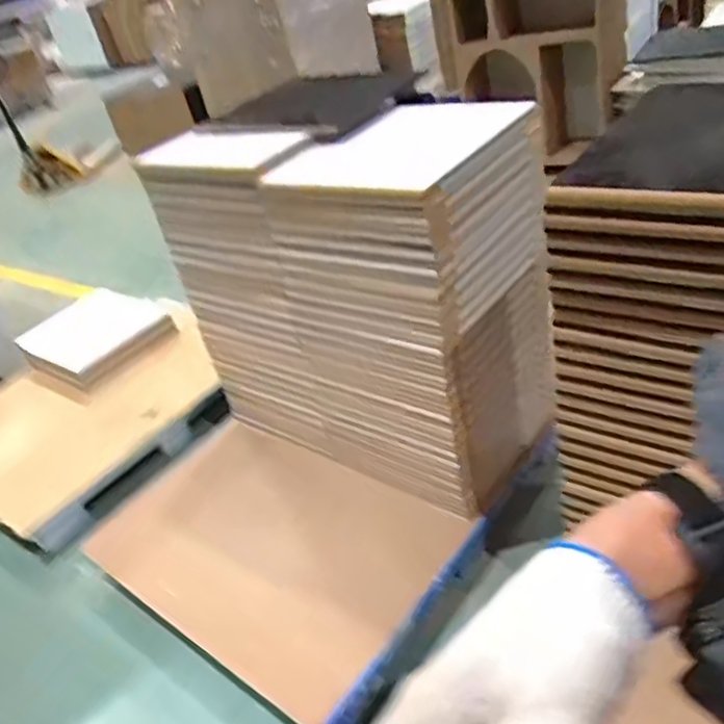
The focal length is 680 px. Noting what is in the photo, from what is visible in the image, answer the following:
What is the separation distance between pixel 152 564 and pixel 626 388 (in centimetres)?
131.7

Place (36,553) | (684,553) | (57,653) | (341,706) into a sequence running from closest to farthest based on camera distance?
(684,553) → (341,706) → (57,653) → (36,553)

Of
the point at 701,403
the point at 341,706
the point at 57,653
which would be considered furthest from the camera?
the point at 57,653

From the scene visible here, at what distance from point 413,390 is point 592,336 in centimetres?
54.5

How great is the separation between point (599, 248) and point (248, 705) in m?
1.29

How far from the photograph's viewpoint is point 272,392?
2.11m

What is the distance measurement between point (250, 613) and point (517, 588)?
155.4cm

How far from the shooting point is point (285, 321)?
72.50 inches

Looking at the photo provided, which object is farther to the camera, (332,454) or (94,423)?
(94,423)

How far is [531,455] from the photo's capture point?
221.3 cm

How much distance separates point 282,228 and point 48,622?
1.44 metres

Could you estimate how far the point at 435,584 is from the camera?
165.2cm

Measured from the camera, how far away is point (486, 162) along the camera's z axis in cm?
146.4

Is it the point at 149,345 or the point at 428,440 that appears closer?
the point at 428,440

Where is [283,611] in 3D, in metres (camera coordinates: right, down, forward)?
(-0.198, 0.627, 1.709)

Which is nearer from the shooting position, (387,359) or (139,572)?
(387,359)

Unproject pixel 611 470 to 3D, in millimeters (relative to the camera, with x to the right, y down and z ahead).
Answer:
(482, 210, 1315)

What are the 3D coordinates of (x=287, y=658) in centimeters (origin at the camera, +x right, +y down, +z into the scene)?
(-17.9, 71.7, 164.0)

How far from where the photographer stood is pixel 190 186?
1758 millimetres

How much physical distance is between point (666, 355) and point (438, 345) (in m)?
0.51

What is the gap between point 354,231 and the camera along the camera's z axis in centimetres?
146.7

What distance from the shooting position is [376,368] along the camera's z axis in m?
1.68

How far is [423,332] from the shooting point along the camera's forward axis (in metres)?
1.50
